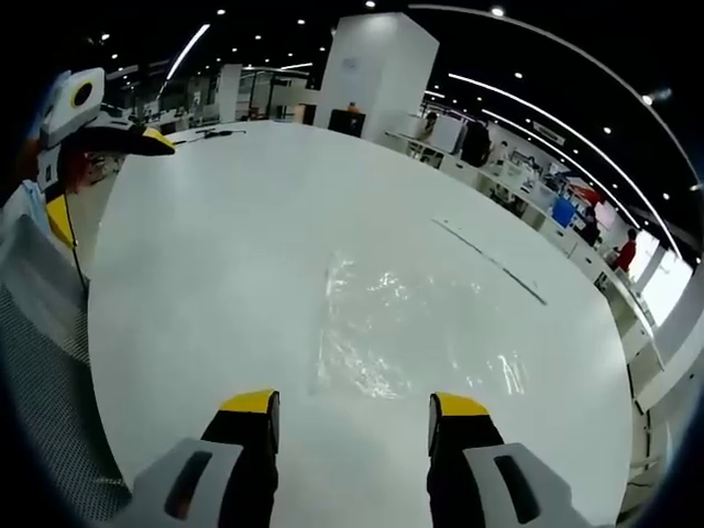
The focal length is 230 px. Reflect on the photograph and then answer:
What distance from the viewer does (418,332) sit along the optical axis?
0.221 m

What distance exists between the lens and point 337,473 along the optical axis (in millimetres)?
115

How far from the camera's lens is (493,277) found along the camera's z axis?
0.334 meters

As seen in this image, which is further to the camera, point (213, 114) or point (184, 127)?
point (213, 114)

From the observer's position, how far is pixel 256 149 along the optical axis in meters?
0.617

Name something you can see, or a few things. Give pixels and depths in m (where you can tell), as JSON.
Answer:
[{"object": "bag", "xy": [407, 330], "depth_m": 0.220}, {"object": "white pillar", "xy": [367, 66]}]

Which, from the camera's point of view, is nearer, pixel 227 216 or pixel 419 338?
pixel 419 338

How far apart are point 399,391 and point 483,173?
7.175ft

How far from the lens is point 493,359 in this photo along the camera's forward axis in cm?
21.2

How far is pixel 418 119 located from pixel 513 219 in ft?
6.186

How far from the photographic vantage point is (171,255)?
0.721 ft

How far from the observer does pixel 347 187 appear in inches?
18.21

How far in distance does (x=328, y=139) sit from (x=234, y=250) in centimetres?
90.4

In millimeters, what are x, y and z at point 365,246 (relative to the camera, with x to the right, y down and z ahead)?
(18, -46, 310)

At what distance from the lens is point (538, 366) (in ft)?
0.698

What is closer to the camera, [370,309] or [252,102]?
[370,309]

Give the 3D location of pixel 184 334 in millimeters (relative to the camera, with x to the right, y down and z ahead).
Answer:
(-146, 47, 159)

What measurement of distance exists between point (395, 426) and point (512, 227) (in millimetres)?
710
